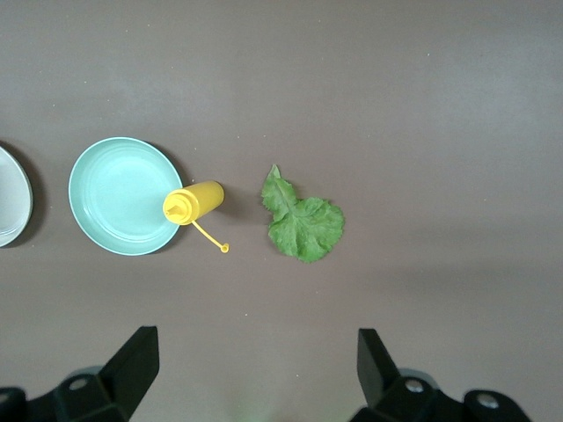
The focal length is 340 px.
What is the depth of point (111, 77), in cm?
55.0
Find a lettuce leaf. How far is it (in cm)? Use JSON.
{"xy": [302, 221], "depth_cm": 56.2}
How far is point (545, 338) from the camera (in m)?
0.58
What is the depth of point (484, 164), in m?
0.53
